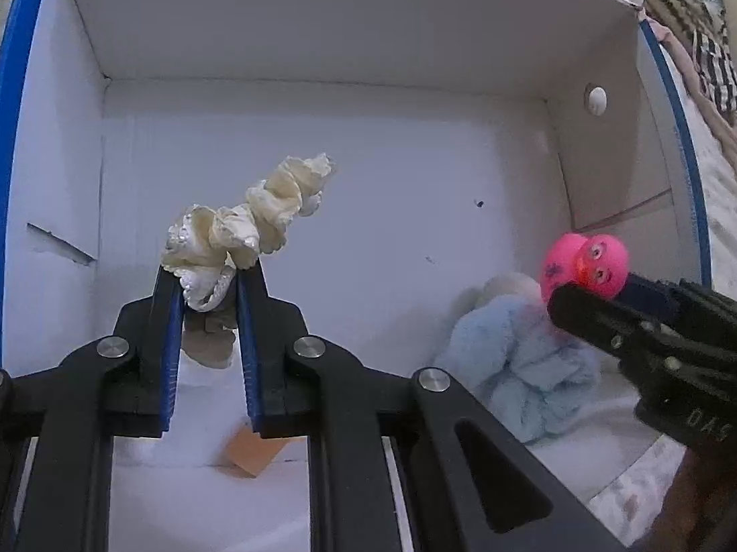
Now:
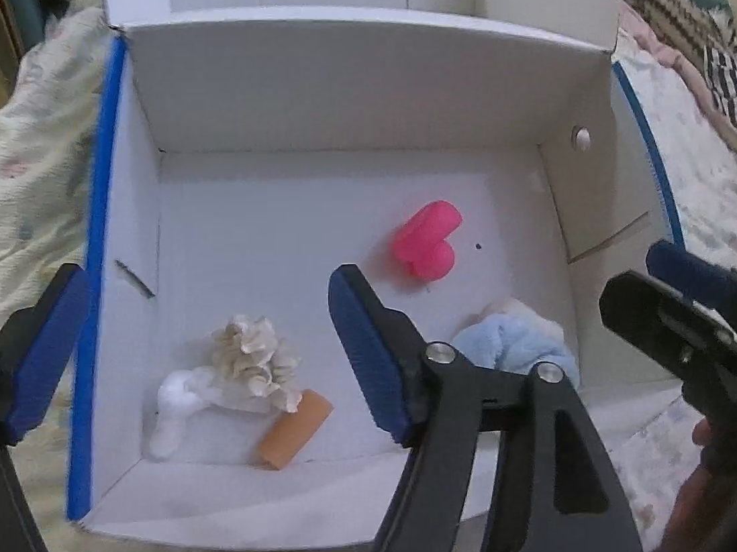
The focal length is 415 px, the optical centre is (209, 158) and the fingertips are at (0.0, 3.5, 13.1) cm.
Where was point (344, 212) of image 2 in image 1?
[325, 155]
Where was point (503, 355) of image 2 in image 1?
[515, 348]
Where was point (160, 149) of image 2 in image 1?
[105, 74]
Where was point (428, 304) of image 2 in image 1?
[421, 271]
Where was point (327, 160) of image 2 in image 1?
[307, 92]
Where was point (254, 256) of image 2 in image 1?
[217, 209]
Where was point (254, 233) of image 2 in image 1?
[218, 179]
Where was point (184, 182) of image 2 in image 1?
[135, 116]
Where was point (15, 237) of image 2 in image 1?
out of view
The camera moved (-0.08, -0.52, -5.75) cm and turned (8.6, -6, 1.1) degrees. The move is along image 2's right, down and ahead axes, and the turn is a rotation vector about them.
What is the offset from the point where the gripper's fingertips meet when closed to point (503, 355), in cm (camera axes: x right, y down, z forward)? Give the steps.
In image 1: (515, 348)
Lens distortion: too large to triangulate
Estimated depth ≈ 16.4 cm
Right of the camera ≈ 16.0 cm
Down from the camera ≈ 10.7 cm
From the fingertips = (right, down, depth) − fingertips = (16.0, 10.7, 16.4) − (0.0, 3.5, 13.1) = (16.0, 7.2, 3.3) cm
Is that point where the fingertips would close? no
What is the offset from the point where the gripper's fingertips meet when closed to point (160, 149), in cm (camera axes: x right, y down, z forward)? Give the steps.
In image 1: (105, 74)
Lens distortion: small
Without the rotation = (105, 74) rotated by (-8.6, 6, -1.1) degrees = (151, 140)
Parallax in x = 151 − 160 = -9 px, too small to triangulate
Estimated depth ≈ 30.0 cm
Right of the camera = (x − centre x) × depth ÷ focal length = (160 − 209) × 30.0 ÷ 415 = -3.5 cm
Down from the camera = (y − centre y) × depth ÷ focal length = (149 − 158) × 30.0 ÷ 415 = -0.7 cm
From the fingertips = (right, down, depth) − fingertips = (-3.5, -0.7, 30.0) − (0.0, 3.5, 13.1) = (-3.5, -4.2, 16.9) cm
Is that point where the fingertips would close? no
